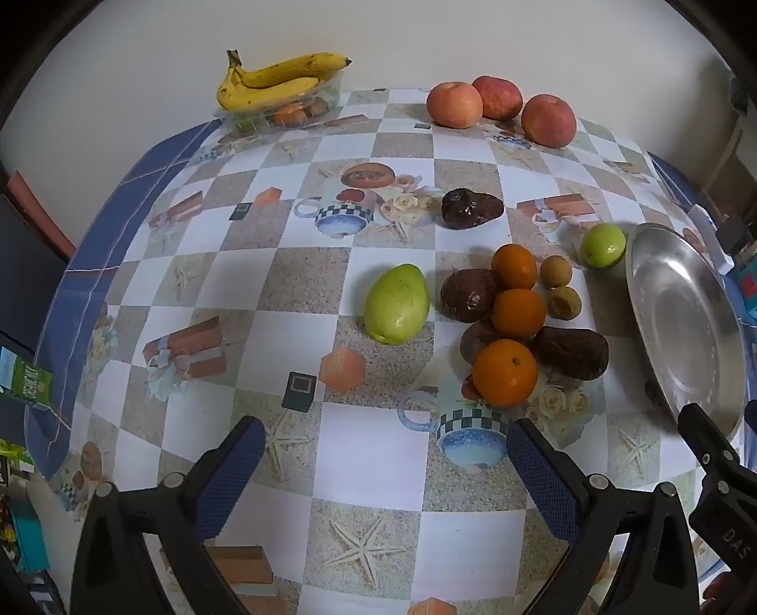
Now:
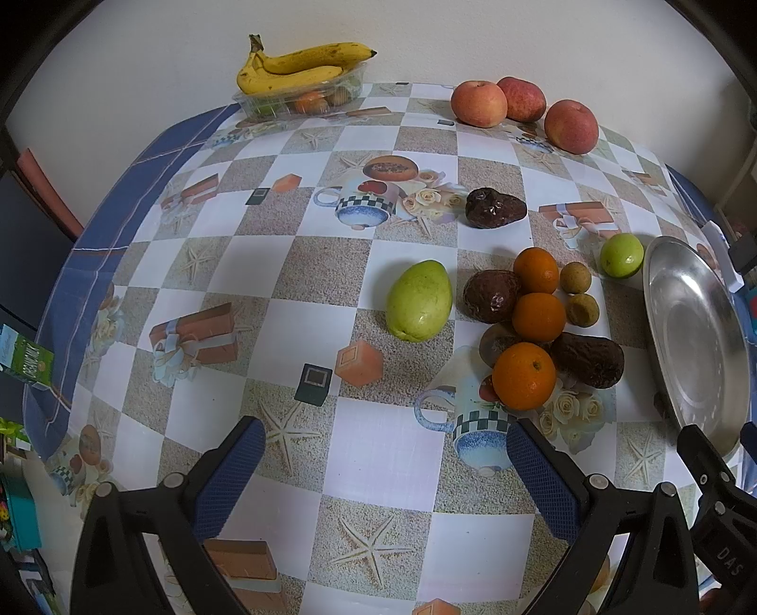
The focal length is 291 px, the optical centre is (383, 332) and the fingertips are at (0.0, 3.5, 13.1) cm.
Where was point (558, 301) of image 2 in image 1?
[537, 296]
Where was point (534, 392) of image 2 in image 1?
[514, 388]
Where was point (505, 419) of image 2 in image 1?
[489, 417]
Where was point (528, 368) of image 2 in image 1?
[507, 364]
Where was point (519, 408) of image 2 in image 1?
[502, 404]
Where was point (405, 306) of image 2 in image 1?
[381, 310]
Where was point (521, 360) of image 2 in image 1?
[500, 356]
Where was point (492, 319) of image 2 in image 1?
[471, 318]
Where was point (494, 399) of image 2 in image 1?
[477, 397]
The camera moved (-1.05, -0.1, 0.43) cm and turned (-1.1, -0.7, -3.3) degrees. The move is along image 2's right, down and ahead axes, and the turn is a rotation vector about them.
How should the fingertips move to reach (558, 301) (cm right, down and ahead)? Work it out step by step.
In image 1: (537, 296)
Lens distortion: too large to triangulate
Estimated depth ≈ 16.1 cm
Right of the camera ≈ 11.1 cm
Down from the camera ≈ -2.0 cm
From the fingertips = (right, down, depth) - fingertips = (11.1, -2.0, 16.1) - (0.0, 3.5, 13.1) = (11.1, -5.5, 3.0) cm
Would the fingertips close on that exact spot? no
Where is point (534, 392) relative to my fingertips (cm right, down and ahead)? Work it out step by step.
In image 1: (514, 388)
Lens distortion: too large to triangulate
Estimated depth ≈ 14.0 cm
Right of the camera ≈ 8.2 cm
Down from the camera ≈ 3.2 cm
From the fingertips = (right, down, depth) - fingertips = (8.2, 3.2, 14.0) - (0.0, 3.5, 13.1) = (8.2, -0.3, 0.9) cm
Would the fingertips close on that exact spot? no
